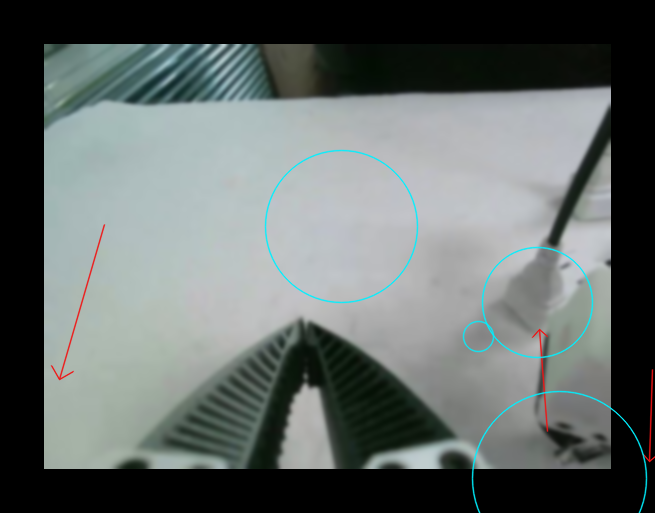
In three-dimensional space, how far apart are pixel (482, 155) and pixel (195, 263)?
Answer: 19.9 centimetres
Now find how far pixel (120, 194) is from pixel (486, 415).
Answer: 27.6 centimetres
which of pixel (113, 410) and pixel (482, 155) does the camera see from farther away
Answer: Pixel (482, 155)
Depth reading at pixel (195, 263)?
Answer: 24.7 centimetres
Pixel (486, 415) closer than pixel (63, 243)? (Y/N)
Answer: Y
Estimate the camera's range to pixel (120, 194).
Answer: 30.0 centimetres
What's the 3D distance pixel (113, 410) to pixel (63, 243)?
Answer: 13.5 centimetres
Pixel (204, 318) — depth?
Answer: 22.3 centimetres
